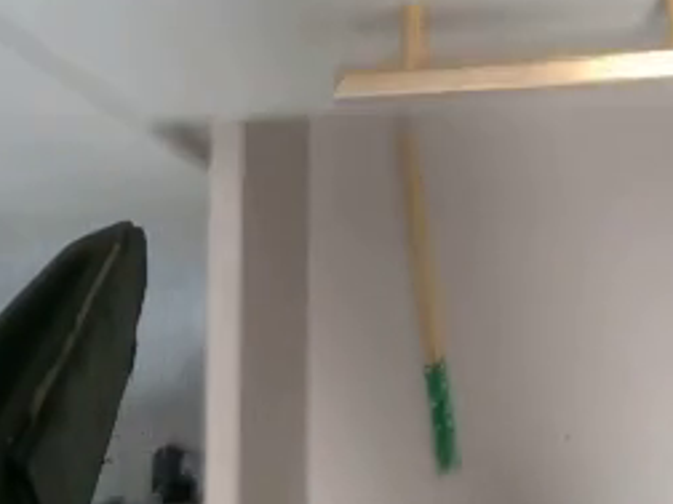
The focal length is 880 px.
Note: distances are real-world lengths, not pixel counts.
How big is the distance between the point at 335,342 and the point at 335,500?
0.106 meters

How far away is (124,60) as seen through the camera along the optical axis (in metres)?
0.379

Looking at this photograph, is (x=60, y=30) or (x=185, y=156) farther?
(x=185, y=156)

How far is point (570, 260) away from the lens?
1.818 ft

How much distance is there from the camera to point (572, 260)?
554mm

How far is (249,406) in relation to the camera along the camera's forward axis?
47.5 cm

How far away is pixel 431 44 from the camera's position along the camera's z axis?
363mm

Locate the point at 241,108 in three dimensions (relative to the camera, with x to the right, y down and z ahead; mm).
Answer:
(-46, -72, 441)

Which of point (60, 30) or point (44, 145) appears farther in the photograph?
point (44, 145)

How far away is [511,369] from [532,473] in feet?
0.225

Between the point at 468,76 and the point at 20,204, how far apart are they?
1.493ft

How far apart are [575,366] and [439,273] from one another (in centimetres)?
10.7

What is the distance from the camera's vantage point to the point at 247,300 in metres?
0.474

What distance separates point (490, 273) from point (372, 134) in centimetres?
12.2

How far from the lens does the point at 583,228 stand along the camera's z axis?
0.553 metres

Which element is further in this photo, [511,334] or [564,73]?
[511,334]

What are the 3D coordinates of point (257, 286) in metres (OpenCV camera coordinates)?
(-0.042, 0.019, 0.489)

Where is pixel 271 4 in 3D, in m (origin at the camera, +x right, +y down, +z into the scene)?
(-0.023, -0.092, 0.330)

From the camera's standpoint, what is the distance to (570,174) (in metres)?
0.558

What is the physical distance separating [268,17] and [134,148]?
197mm

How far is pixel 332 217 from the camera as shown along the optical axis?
1.918 feet
